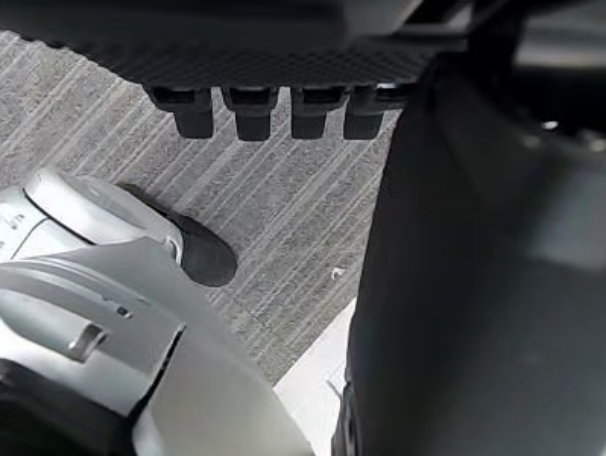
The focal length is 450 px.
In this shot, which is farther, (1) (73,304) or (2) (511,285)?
(1) (73,304)

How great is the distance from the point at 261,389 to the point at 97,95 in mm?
553

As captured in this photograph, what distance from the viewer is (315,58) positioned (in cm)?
6.6

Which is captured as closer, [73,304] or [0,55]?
[73,304]

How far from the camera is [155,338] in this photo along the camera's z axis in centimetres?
7.5

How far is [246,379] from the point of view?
0.086 meters

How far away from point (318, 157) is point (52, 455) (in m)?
0.593

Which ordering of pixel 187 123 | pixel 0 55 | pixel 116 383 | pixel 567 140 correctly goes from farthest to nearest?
pixel 0 55, pixel 187 123, pixel 116 383, pixel 567 140

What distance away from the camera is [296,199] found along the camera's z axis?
2.065 feet

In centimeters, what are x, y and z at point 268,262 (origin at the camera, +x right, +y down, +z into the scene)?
(-4.9, 4.8, 63.1)

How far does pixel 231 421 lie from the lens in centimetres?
7.2

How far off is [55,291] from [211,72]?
0.047 meters

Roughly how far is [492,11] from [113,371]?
2.67 inches

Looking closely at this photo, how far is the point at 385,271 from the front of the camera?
6.3 centimetres

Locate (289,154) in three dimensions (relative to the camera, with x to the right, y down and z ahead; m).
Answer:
(-0.019, -0.102, 0.617)

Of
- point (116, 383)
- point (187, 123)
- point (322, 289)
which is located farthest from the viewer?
point (322, 289)

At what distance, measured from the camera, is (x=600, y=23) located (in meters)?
0.048

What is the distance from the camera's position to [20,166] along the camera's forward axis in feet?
1.745

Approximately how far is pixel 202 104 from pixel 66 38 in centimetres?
6.6

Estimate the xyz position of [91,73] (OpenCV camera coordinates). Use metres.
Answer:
(-0.261, -0.191, 0.536)

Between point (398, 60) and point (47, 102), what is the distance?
58.2 centimetres

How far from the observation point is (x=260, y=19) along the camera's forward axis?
5.2 centimetres

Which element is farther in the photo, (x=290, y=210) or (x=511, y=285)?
(x=290, y=210)
